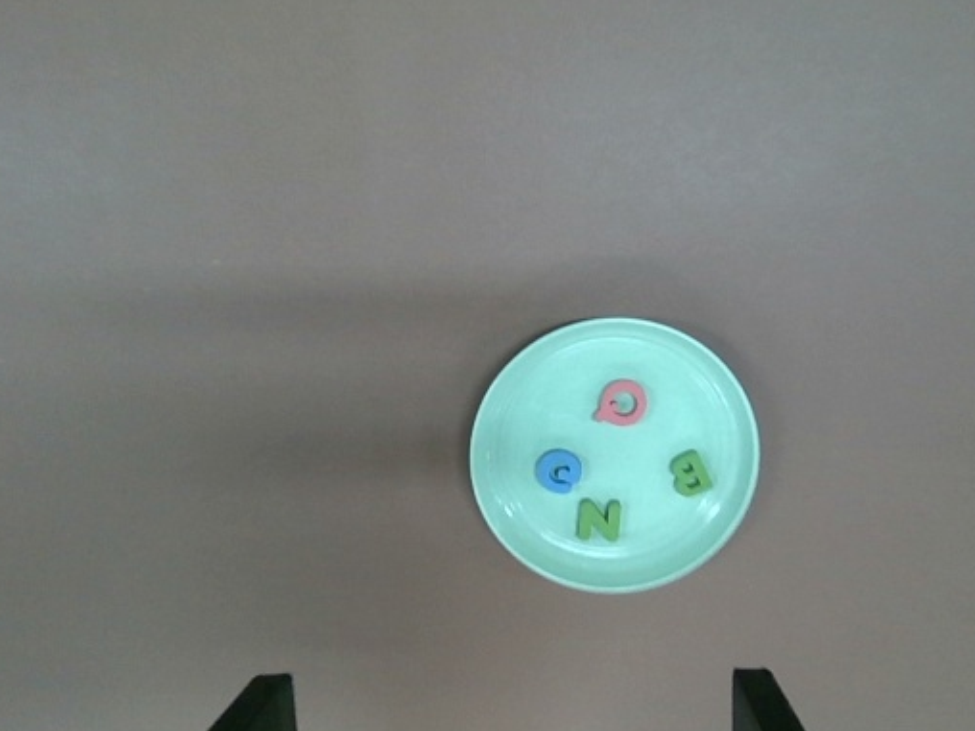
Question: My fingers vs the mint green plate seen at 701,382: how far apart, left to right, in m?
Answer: Roughly 0.110 metres right.

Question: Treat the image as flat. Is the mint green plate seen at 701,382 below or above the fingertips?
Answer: In the image, the mint green plate seen at 701,382 is above the fingertips.

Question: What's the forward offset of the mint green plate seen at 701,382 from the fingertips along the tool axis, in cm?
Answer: Roughly 35.6 centimetres ahead of the tips.

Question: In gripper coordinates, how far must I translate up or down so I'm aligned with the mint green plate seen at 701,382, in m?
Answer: Go 0.040 metres up.

